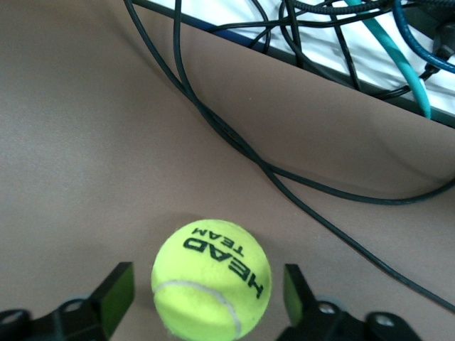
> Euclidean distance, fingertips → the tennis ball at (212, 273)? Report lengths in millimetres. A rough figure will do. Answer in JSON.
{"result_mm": 36}
